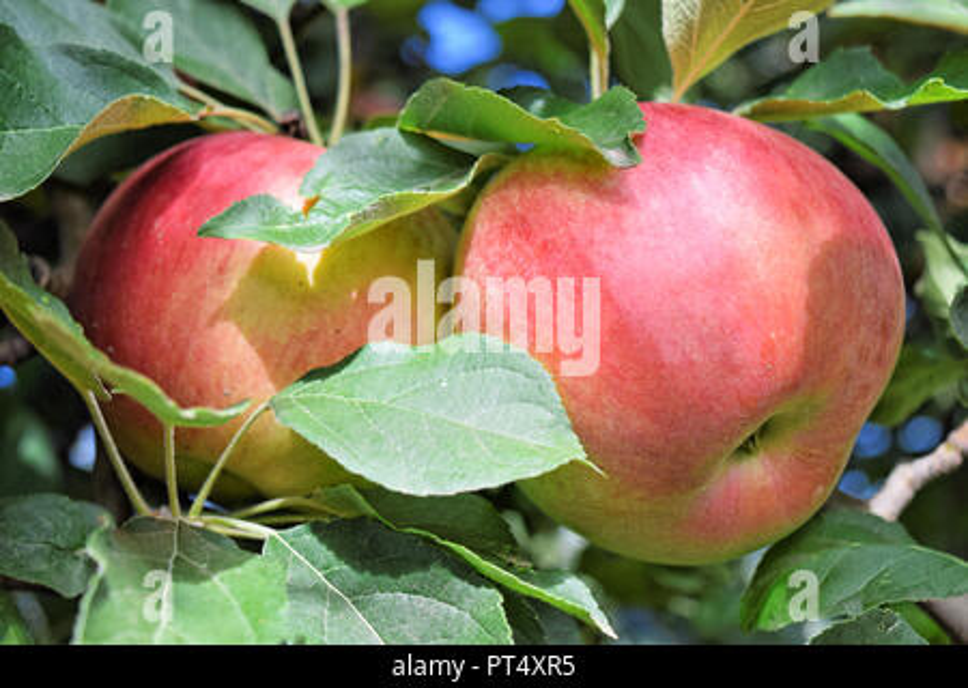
<question>In the actual world, the apple at (700,327) is how far from pixel (833,336), in inches? Number only.</question>
<answer>1.0</answer>
<question>For the log: distance between pixel (700,297) and pixel (444,136), in inches? Number only.</question>
<answer>2.5</answer>
<question>Say the depth of pixel (246,317). Use inches. Number only.</question>
<answer>11.0</answer>
<question>Give me the depth of the apple at (700,327). Use inches. Number only.</question>
<answer>10.3</answer>
<question>From this vantage point, how far off is pixel (833,336), in inches? Number only.</question>
<answer>10.7</answer>
<question>what is distance of pixel (700,297) to the camera
Use inches. Number only.</question>
<answer>10.3</answer>
